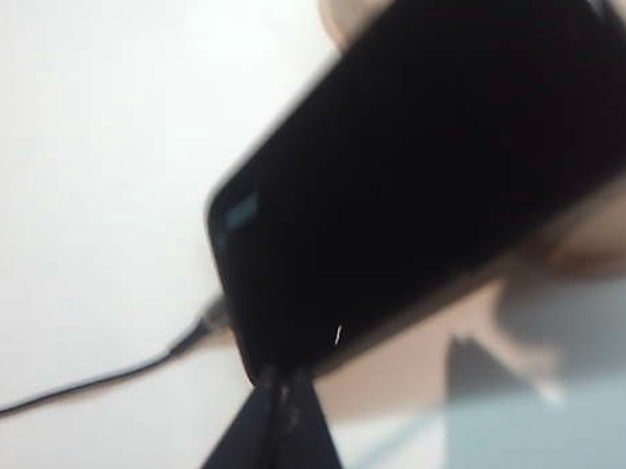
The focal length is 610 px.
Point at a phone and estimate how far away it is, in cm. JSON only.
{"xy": [497, 94], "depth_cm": 15.7}
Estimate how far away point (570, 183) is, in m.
0.14
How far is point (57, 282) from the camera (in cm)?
29.9
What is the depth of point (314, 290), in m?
0.20
